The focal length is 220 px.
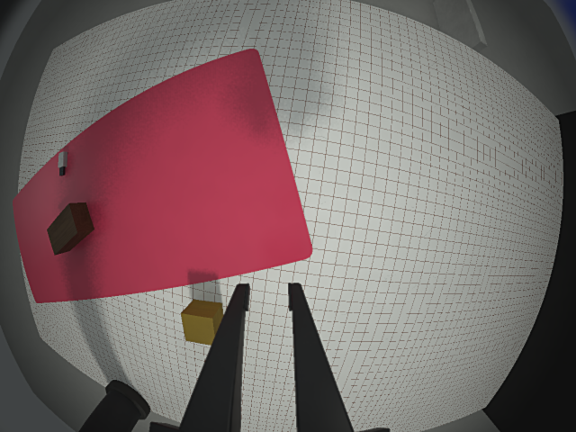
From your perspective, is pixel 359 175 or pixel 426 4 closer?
pixel 359 175

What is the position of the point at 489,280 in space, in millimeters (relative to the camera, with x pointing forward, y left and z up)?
(208, -271, -87)

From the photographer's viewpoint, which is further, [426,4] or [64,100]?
[426,4]

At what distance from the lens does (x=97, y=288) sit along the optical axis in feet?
0.706

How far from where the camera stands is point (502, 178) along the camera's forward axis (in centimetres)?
19.6

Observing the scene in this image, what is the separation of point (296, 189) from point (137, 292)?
219 mm

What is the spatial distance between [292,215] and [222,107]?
0.412ft

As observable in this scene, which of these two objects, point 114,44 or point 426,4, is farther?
point 426,4

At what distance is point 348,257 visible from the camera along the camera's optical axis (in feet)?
0.679

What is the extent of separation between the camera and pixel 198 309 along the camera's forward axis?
193mm

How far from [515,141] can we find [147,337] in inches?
22.59

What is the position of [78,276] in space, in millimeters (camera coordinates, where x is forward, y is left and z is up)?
(215, 302, -88)

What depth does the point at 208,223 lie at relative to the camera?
20.5 cm

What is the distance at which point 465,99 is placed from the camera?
189 mm

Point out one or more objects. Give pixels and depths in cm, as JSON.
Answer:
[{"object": "plug", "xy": [62, 163], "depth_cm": 19.3}, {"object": "block", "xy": [202, 320], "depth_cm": 18.1}]

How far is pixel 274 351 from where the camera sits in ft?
0.712

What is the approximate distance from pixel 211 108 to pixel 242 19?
0.410ft

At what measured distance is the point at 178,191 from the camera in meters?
0.203
